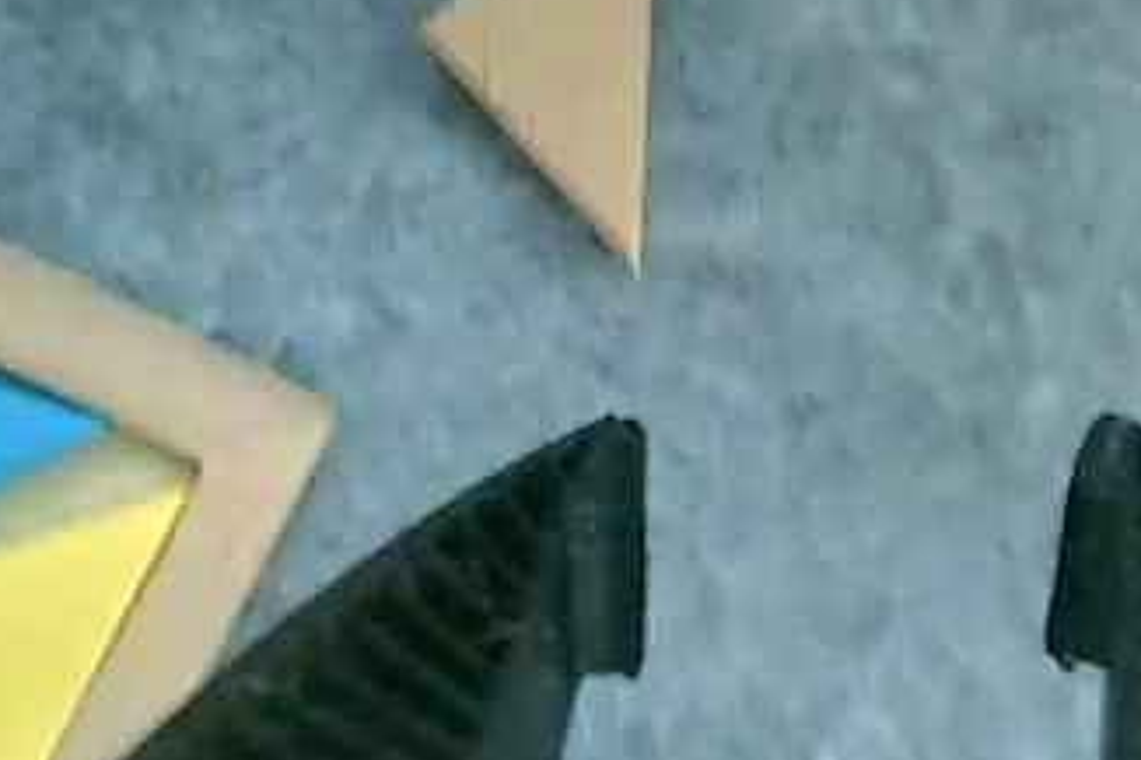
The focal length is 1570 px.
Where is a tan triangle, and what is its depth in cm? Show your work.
Position in the image: (568, 36)
Endpoints: (421, 38), (652, 45)
Span in pixels = sqrt((652 - 421)^2 + (45 - 38)^2) = 231 px
Physical span ≈ 2.4 cm
Distance from the camera = focal length * physical span / span in pixels = 1570 * 2.4 / 231 = 16.3 cm
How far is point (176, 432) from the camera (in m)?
0.16
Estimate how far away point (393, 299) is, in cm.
17.3
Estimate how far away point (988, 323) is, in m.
0.18
